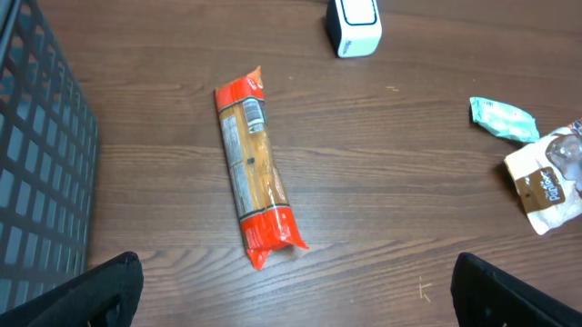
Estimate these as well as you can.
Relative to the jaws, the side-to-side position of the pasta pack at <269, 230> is 3.0 cm left.
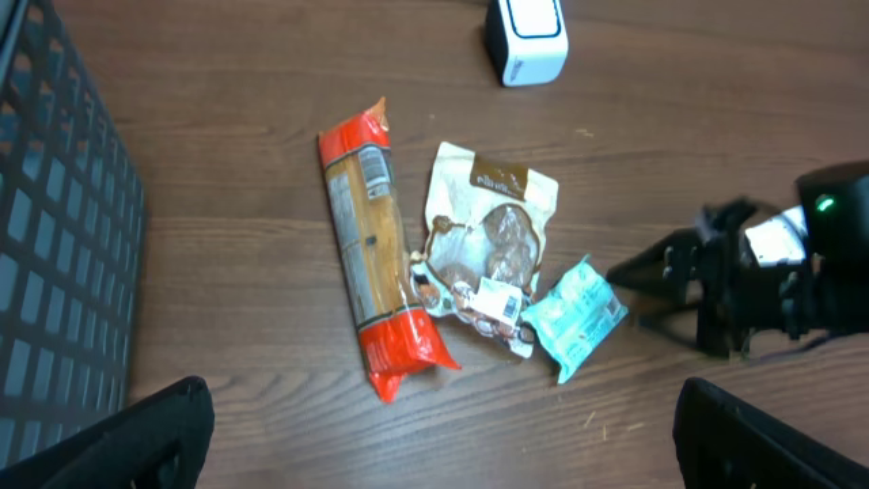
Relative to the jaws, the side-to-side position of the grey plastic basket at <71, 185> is 22.4 cm left.
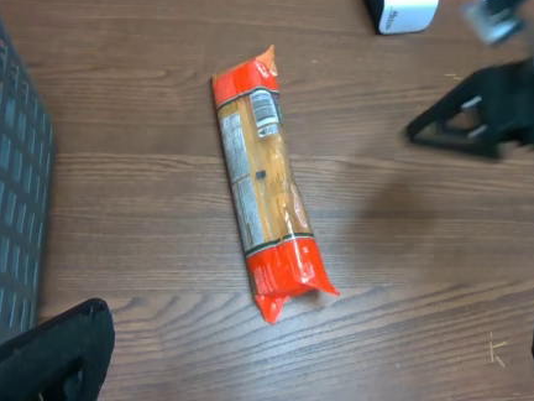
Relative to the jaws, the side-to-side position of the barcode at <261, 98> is 6.3 cm left.
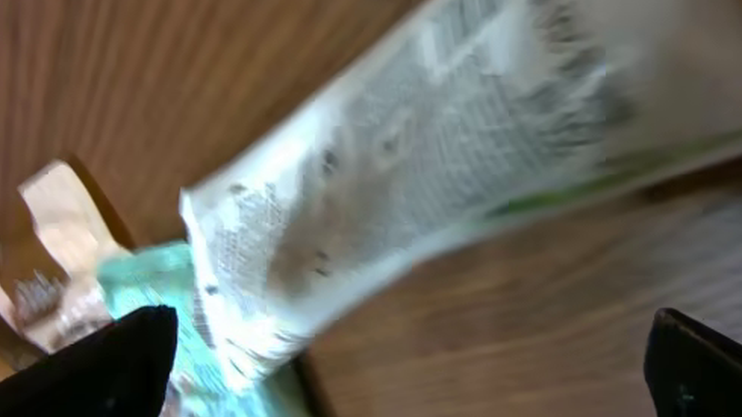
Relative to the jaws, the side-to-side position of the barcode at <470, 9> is 1.4 cm right.
